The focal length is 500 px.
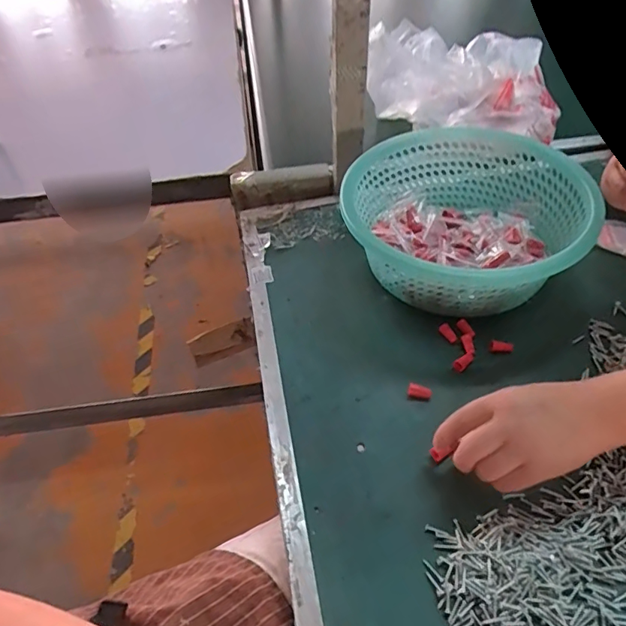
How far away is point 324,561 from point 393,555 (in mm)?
57

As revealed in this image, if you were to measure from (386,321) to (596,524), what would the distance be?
0.278 metres

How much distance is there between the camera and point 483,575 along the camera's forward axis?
15.12 inches

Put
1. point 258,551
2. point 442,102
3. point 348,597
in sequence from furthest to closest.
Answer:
point 442,102, point 258,551, point 348,597

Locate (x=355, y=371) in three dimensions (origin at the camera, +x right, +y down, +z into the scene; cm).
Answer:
(4.5, 6.3, 53.4)

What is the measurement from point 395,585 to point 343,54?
1.883ft

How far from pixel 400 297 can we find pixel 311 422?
0.600ft

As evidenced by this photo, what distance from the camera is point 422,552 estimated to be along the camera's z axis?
403 mm

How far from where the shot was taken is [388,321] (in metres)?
0.576

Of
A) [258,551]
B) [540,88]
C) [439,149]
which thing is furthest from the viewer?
[540,88]

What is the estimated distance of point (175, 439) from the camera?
1.253m

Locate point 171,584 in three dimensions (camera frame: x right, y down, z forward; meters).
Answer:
(-0.121, 0.233, 0.424)

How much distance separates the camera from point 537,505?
0.422 metres

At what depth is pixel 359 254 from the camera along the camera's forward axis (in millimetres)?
650

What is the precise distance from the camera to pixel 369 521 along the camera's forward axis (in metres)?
0.426

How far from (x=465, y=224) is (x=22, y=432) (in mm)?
1161

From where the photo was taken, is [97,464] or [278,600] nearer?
[278,600]

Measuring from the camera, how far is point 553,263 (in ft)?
1.598

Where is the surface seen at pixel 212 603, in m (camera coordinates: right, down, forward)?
(-0.080, 0.231, 0.392)

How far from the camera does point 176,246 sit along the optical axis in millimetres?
1803

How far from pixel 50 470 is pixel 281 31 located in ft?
5.452

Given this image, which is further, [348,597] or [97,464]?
[97,464]
